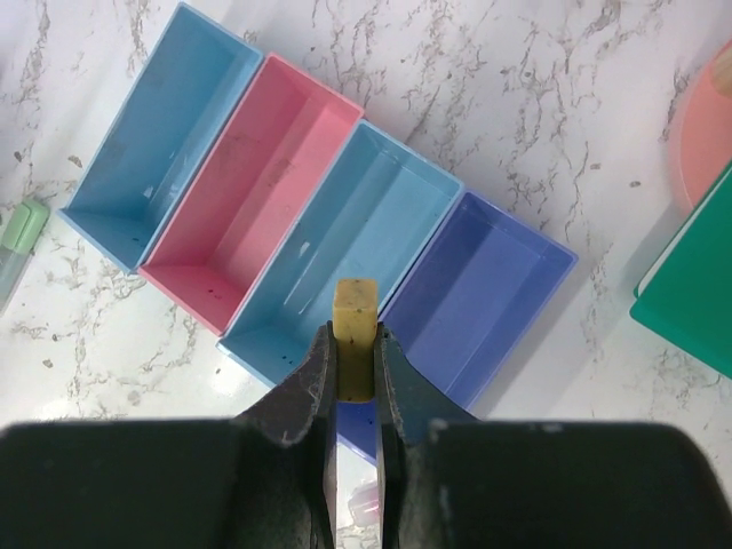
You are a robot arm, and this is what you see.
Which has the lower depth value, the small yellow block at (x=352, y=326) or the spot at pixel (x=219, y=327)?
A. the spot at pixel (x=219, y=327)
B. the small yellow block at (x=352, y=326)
B. the small yellow block at (x=352, y=326)
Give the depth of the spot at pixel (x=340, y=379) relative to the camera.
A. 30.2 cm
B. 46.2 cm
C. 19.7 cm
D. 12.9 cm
D. 12.9 cm
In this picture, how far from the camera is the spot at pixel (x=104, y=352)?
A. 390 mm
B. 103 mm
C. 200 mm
A. 390 mm
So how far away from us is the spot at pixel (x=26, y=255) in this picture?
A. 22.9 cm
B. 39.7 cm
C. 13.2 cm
B. 39.7 cm
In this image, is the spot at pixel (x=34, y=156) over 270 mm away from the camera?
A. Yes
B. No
A. Yes
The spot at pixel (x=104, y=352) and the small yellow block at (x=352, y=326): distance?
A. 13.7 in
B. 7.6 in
A. 13.7 in
